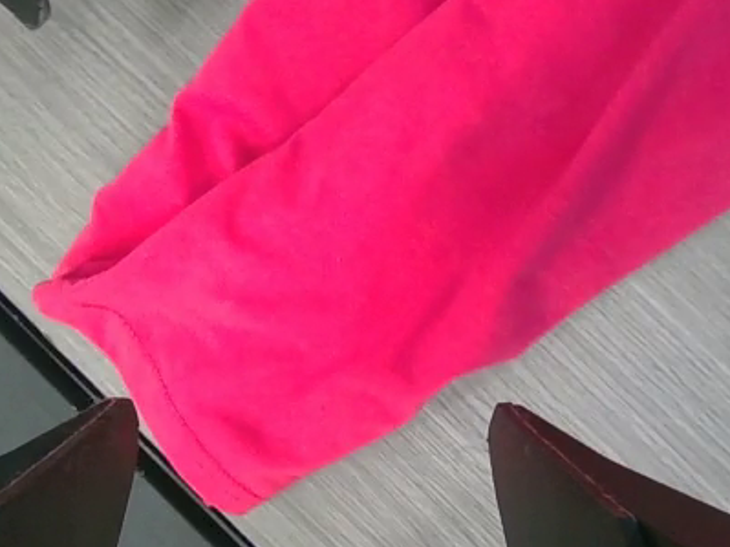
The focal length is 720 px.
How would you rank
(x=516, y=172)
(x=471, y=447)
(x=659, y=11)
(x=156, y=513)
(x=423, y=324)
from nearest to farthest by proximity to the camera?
(x=659, y=11) < (x=516, y=172) < (x=423, y=324) < (x=471, y=447) < (x=156, y=513)

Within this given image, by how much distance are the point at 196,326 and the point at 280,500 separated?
0.089m

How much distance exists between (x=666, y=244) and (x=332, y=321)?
112 mm

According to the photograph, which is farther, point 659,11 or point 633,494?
point 659,11

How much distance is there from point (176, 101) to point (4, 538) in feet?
0.661

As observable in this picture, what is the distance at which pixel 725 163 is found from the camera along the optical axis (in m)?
0.209

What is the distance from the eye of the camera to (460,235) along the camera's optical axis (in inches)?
9.26

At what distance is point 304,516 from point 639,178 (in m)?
0.193

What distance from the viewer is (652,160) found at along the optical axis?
211 mm

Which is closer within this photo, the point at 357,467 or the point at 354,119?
the point at 354,119

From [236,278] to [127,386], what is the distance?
0.076 m

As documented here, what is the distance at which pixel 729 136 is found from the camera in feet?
0.676

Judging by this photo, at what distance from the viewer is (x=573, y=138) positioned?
8.55 inches

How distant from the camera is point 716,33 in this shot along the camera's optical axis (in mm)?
196

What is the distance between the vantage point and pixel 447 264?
0.784 feet

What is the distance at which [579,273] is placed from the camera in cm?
23.0

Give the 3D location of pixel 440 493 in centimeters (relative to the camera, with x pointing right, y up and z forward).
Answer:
(2.9, -8.7, 27.9)

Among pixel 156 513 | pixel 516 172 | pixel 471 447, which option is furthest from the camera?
pixel 156 513

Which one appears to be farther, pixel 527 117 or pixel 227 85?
pixel 227 85

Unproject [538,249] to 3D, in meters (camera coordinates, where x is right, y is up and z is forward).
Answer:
(0.054, 0.007, 0.229)

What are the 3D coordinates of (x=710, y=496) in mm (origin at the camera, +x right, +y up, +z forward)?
(118, -76, 245)

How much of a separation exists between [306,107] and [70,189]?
117 mm

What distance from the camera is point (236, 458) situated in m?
0.279
